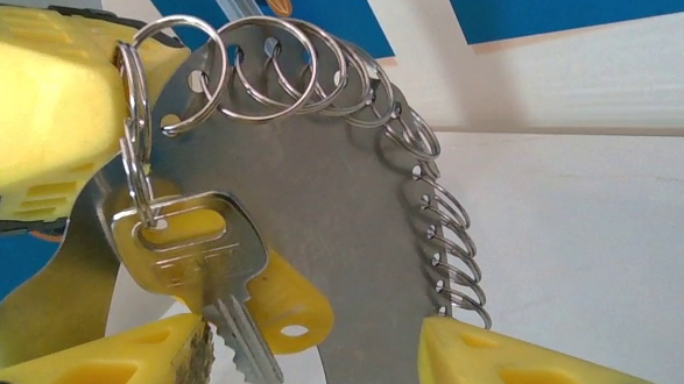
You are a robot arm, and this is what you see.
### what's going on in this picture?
a key hangs by small linked rings from a curved grey metal plate lined with more rings, with yellow gripper parts around the edges.

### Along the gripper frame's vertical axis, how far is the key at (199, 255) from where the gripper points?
up 1.4 centimeters

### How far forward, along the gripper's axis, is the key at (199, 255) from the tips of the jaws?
approx. 0.9 centimeters

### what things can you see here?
a key, metal rings, a grey metal plate with holes, a yellow tag, yellow gripper parts

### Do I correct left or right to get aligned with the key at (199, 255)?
left

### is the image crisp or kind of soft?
a bit soft and grainy

